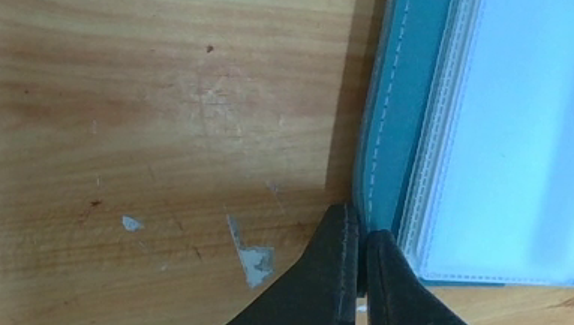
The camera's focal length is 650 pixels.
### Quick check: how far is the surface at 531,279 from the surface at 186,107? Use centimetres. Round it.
That's roughly 10cm.

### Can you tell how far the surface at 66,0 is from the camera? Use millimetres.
I'd estimate 120mm.

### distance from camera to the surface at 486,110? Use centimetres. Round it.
Roughly 15cm from the viewpoint.

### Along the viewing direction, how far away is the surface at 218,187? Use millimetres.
About 138mm from the camera.

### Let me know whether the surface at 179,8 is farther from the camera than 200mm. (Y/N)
N

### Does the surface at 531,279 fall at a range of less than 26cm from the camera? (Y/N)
Y

